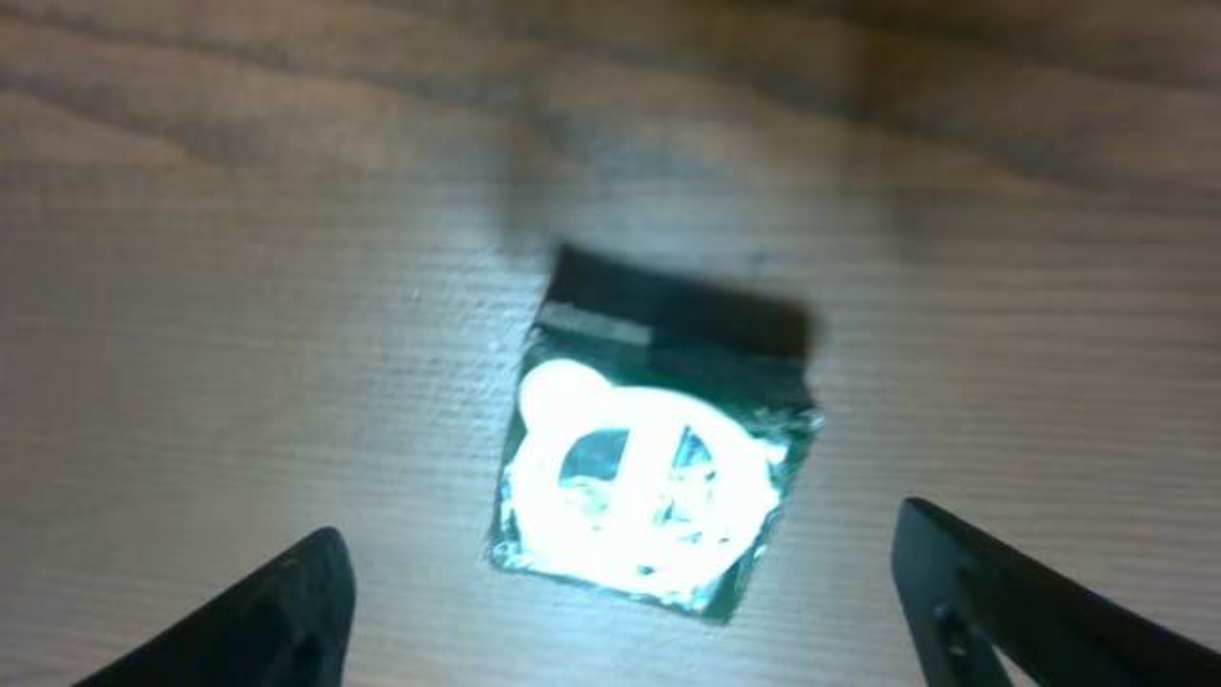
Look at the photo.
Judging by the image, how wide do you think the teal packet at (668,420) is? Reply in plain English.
I'd estimate 59 mm.
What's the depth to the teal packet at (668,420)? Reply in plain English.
Roughly 125 mm from the viewpoint.
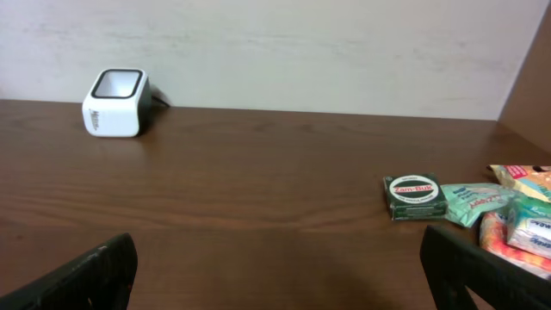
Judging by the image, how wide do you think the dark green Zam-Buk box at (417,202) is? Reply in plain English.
I'd estimate 69 mm.
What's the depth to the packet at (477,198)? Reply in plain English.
Roughly 347 mm from the viewpoint.
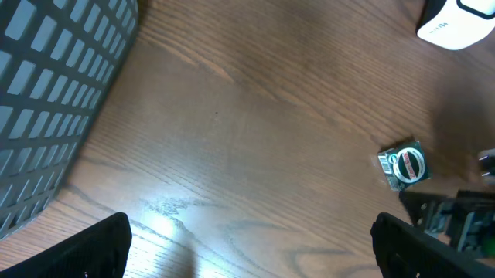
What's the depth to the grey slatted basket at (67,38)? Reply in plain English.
Roughly 214 mm from the viewpoint.
